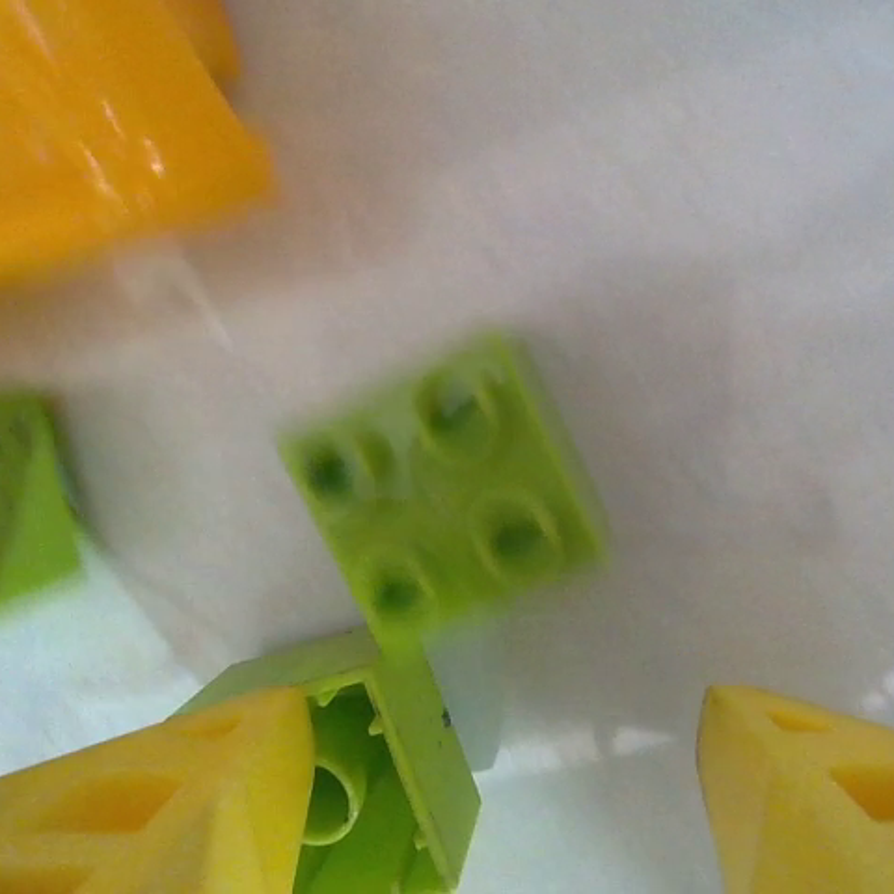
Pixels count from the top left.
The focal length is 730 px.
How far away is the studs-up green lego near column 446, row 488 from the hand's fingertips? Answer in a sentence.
The distance from the fingertips to the studs-up green lego near column 446, row 488 is 3.2 cm.

